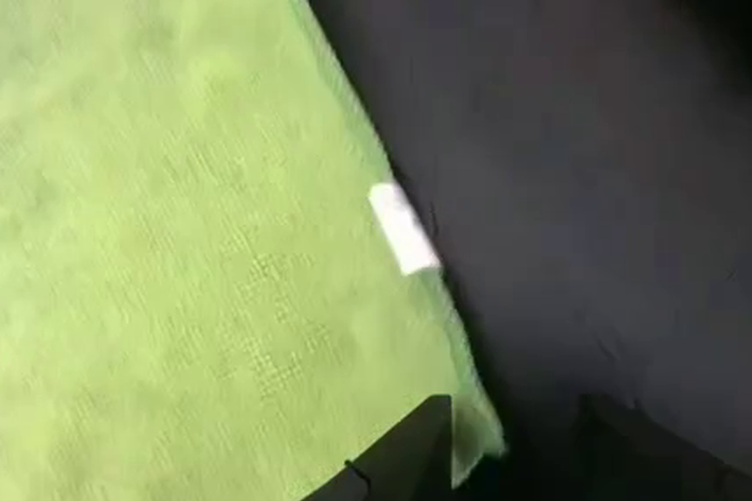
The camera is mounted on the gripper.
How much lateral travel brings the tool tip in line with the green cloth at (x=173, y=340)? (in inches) 3.4 inches to the left
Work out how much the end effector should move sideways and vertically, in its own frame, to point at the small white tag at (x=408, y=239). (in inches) 0.9 inches to the left, 1.0 inches up
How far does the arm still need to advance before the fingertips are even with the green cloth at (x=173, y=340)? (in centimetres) 4.2 centimetres
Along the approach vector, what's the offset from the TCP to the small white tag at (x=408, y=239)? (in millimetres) 43 millimetres
